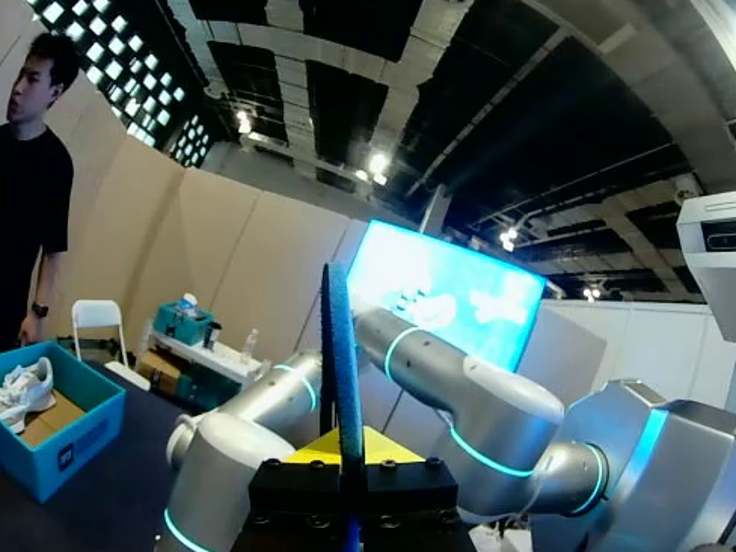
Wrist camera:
- depth from camera for the surface at 468,184
(in metres)
- 6.16 metres.
- depth from camera for the surface at 421,415
(in metres)
- 2.07 metres.
- depth from camera for the surface at 490,279
(in metres)
- 1.55 metres.
- depth from camera for the surface at 269,258
(in metres)
- 2.33 metres.
- depth from camera for the surface at 281,88
(in metres)
- 5.29 metres.
- depth from camera for the surface at 291,257
(in metres)
- 2.31 metres.
- What's the camera's distance to the surface at 510,251? (in metres)
- 7.25 metres.
- What is the direct line distance between the surface at 281,88 and the surface at 490,279? (in metres)
- 5.74 metres.
